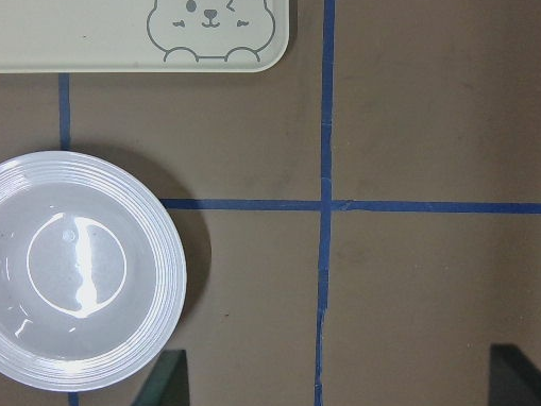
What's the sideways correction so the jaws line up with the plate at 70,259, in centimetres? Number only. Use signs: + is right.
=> -23.1
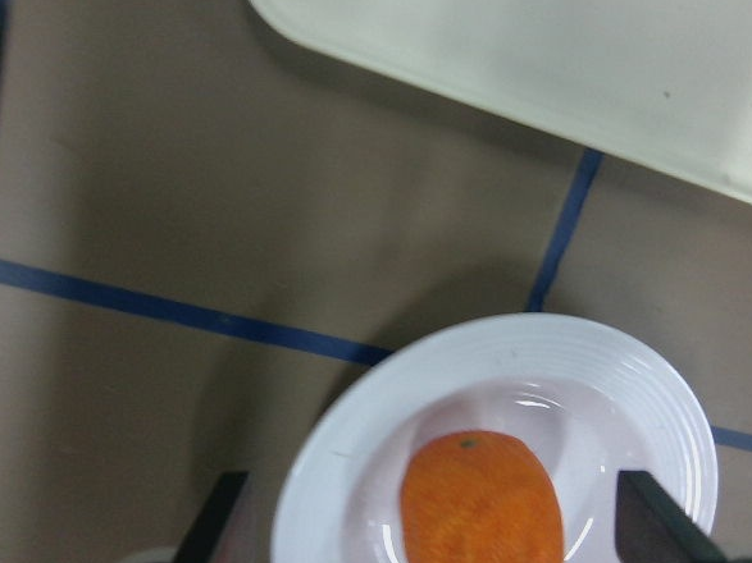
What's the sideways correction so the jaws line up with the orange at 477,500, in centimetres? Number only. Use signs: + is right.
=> +2.6
